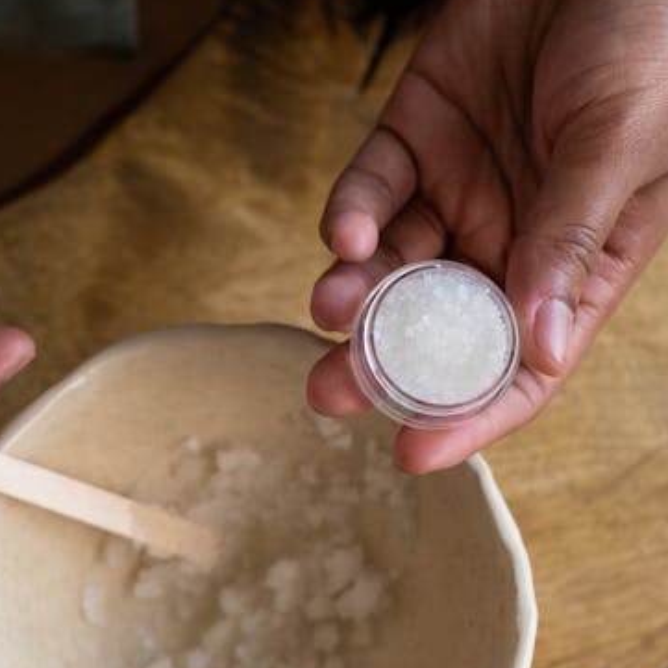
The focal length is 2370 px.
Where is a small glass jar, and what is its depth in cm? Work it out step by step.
Location: (433, 343)
Edge pixels: (372, 402), (496, 285)
Size in pixels = sqrt((496 - 372)^2 + (402 - 285)^2) = 170 px
Actual size: about 4.4 cm
Depth = focal length * actual size / size in pixels = 2370 * 4.4 / 170 = 61.3 cm
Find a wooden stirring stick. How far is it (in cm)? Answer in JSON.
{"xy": [71, 500], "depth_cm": 64.2}
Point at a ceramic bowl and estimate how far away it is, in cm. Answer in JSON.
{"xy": [250, 646], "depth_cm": 66.2}
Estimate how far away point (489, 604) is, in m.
0.62
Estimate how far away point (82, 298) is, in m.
0.70
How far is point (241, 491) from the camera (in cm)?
67.6
